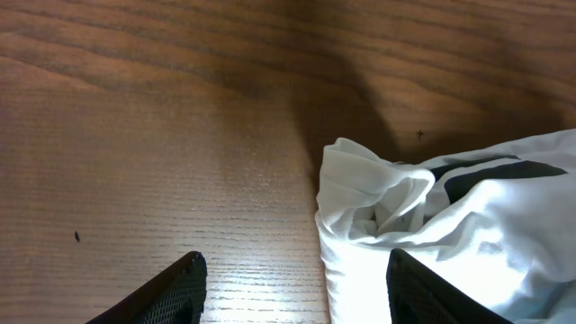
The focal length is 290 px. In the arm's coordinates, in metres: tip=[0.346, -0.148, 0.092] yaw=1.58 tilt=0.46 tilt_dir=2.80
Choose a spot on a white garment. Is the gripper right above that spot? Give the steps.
White garment: pixel (492, 238)
Going straight down, the gripper lands at: (263, 209)
Offset right in the image ~ 0.115 m
Offset up in the image ~ -0.006 m
Image right, in the arm's axes = (cos(yaw), sin(yaw)) = (cos(1.58), sin(1.58)) = (-0.009, 1.000)
Image up, in the arm's axes = (-sin(yaw), cos(yaw)) = (-1.000, -0.009)
Move = offset right * image right + offset up * image up = 0.115 * (-0.009, 1.000) + (-0.006) * (-1.000, -0.009) = (0.005, 0.115) m
Target = tip + move = (0.346, -0.148) + (0.005, 0.115) = (0.351, -0.033) m
Distance to move = sqrt(0.005**2 + 0.115**2) = 0.115 m
Lined up (within 0.02 m)? 0.115 >= 0.02, so no
